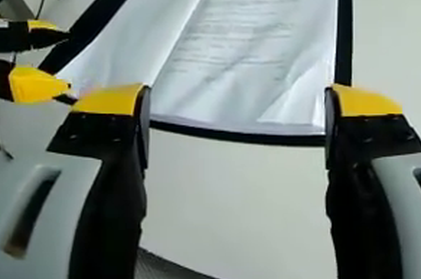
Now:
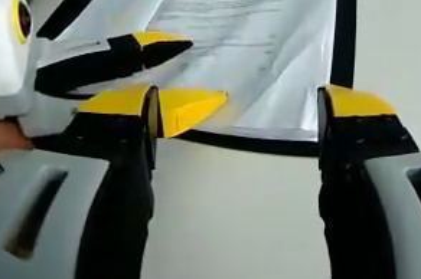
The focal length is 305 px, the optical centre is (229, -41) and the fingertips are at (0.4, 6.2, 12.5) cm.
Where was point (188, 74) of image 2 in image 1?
[213, 85]
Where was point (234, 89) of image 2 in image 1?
[253, 96]
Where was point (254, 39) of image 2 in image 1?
[269, 58]
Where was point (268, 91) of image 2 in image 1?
[282, 96]
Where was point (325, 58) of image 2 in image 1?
[327, 72]
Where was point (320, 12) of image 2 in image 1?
[325, 37]
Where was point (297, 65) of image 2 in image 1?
[307, 78]
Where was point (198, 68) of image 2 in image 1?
[222, 80]
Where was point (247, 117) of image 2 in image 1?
[264, 115]
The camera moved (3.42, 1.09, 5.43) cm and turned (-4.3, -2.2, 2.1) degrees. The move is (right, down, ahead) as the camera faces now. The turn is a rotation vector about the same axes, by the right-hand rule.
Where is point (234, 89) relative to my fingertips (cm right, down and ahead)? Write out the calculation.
Same point in image 1: (253, 96)
Lens distortion: too large to triangulate
Depth by eye ≈ 18.9 cm
Right of the camera ≈ 0.3 cm
Down from the camera ≈ 8.7 cm
From the fingertips = (right, down, depth) - fingertips = (0.3, 8.7, 18.9) - (0.4, 6.2, 12.5) = (-0.1, 2.5, 6.4) cm
Between the fingers? no
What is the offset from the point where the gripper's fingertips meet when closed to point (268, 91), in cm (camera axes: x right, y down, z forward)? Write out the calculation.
Same point in image 1: (282, 96)
Lens distortion: too large to triangulate
Depth by eye ≈ 17.6 cm
Right of the camera ≈ 2.4 cm
Down from the camera ≈ 8.3 cm
From the fingertips = (right, down, depth) - fingertips = (2.4, 8.3, 17.6) - (0.4, 6.2, 12.5) = (2.0, 2.1, 5.1) cm
Between the fingers? no
